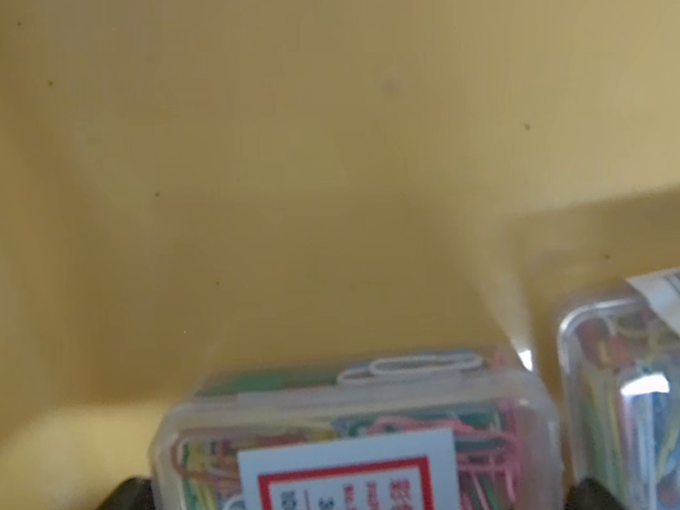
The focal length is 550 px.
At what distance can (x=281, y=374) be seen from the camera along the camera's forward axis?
0.11m

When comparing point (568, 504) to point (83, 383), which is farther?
point (83, 383)

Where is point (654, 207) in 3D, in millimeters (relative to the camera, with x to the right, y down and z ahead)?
(61, -9, 105)

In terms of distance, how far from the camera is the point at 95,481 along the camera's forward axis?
0.12m

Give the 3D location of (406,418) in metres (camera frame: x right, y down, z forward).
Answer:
(0.011, 0.025, 0.095)

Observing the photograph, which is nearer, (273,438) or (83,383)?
(273,438)

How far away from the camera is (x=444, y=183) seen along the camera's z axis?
10.5 cm

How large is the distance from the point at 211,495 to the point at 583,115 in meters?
0.09

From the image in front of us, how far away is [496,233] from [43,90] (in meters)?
0.09

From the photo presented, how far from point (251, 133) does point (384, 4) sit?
3.3 cm

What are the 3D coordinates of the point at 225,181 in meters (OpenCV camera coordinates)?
(-0.022, -0.014, 0.106)

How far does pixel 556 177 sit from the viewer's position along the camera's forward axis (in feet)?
0.34

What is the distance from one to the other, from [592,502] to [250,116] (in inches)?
3.27

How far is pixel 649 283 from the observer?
0.10m

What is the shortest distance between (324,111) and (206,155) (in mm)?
24

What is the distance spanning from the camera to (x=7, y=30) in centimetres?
10.0

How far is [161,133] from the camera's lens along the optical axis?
10.4 centimetres

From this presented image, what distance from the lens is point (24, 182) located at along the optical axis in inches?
4.24

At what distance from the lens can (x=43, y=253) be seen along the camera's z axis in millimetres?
112

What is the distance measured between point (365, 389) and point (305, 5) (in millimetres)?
66
